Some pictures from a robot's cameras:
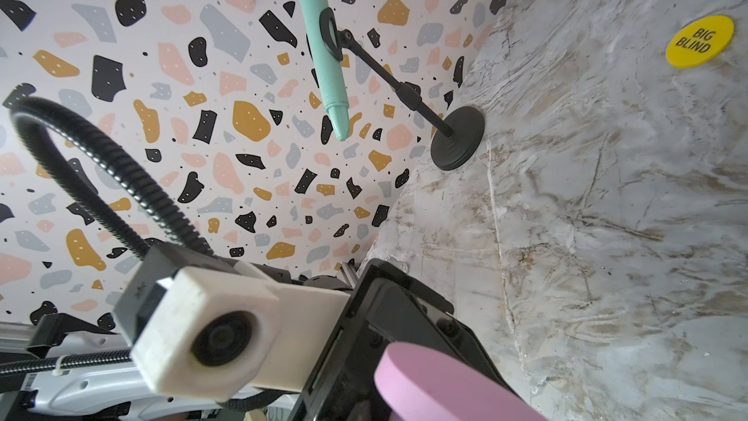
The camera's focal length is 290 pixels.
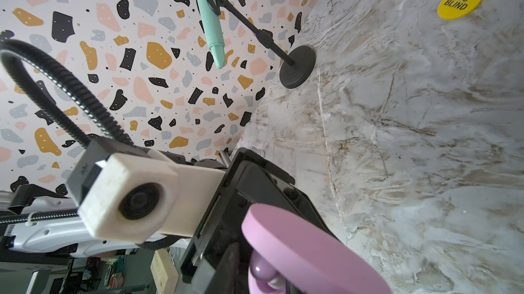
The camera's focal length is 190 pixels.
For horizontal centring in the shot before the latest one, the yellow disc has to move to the left.
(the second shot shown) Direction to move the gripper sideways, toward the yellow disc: right.
